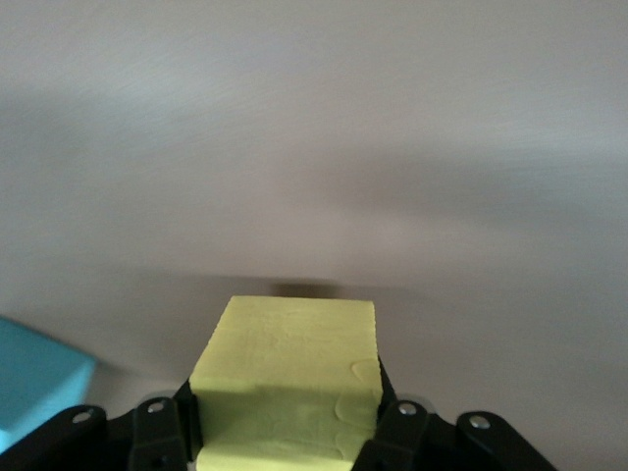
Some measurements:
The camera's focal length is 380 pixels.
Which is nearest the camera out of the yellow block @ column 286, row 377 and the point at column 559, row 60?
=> the yellow block @ column 286, row 377
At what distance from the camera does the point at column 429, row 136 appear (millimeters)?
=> 179 mm
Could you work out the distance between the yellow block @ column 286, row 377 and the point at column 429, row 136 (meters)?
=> 0.127 m
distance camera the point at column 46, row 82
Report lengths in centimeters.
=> 17.9 cm
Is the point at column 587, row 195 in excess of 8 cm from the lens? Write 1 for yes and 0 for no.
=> 1
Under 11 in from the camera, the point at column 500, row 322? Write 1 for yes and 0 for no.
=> 1
